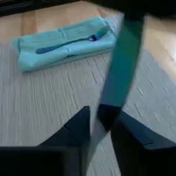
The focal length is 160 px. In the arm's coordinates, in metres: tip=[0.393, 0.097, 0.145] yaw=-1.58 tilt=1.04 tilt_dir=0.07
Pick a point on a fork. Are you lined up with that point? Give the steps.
Fork: at (72, 41)
Where the gripper would land if lowered straight down: (109, 166)
Offset right in the image ≈ -0.066 m
Offset up in the image ≈ 0.270 m
Image right, in the arm's axes = (cos(yaw), sin(yaw)) = (cos(-1.58), sin(-1.58)) = (-0.009, -1.000)
Image up, in the arm's axes = (-sin(yaw), cos(yaw)) = (1.000, -0.009)
Move = offset right × image right + offset up × image up = -0.066 × (-0.009, -1.000) + 0.270 × (1.000, -0.009) = (0.271, 0.064) m
Goal = tip + move = (0.393, 0.097) + (0.271, 0.064) = (0.664, 0.161) m
Length of the move = √(0.271² + 0.064²) = 0.278 m
Lined up (within 0.02 m)? 0.278 ≥ 0.02, so no
